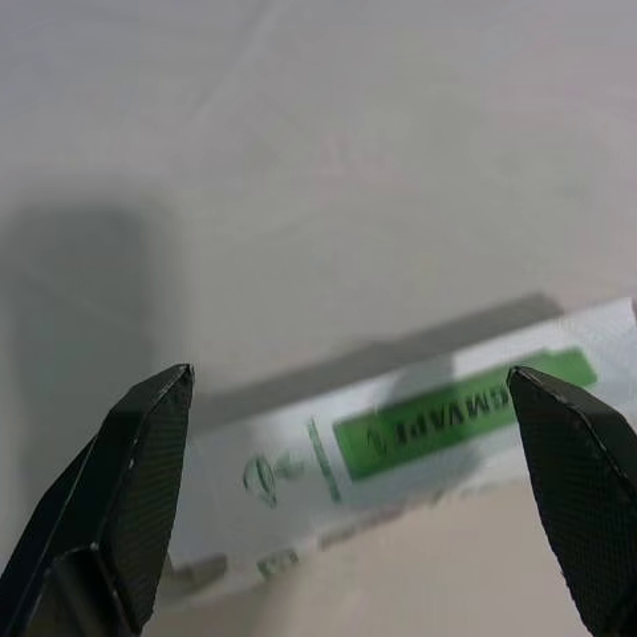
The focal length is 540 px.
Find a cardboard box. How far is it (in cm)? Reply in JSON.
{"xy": [289, 481], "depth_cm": 12.7}
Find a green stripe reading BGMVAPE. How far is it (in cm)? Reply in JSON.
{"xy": [378, 441], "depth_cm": 13.1}
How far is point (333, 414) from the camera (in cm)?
13.2
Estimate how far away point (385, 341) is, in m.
0.17
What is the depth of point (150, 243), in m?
0.18
